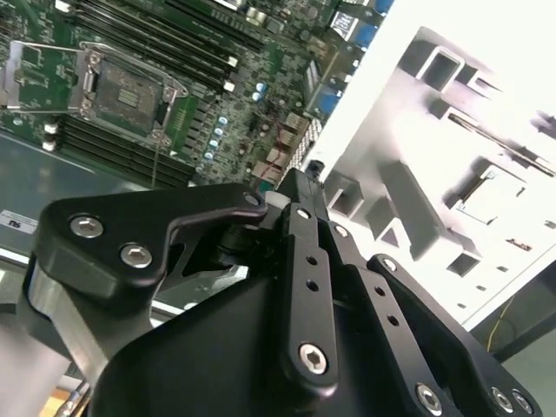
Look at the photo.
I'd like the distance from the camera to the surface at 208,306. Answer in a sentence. In camera coordinates, the surface at 208,306 has a depth of 7.5cm.
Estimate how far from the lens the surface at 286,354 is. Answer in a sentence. From where the picture was taken, the surface at 286,354 is about 6.2cm away.
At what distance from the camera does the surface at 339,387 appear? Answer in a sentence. Measured from the camera, the surface at 339,387 is 6.9cm away.
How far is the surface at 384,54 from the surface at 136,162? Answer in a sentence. The segment joining the surface at 384,54 and the surface at 136,162 has a length of 28.7cm.
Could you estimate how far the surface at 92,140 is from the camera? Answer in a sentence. The range from the camera to the surface at 92,140 is 35.6cm.
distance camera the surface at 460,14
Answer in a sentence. The distance from the camera to the surface at 460,14 is 29.6cm.
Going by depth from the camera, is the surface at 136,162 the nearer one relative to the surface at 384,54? no
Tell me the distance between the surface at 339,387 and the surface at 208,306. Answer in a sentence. The distance of the surface at 339,387 from the surface at 208,306 is about 3.2cm.
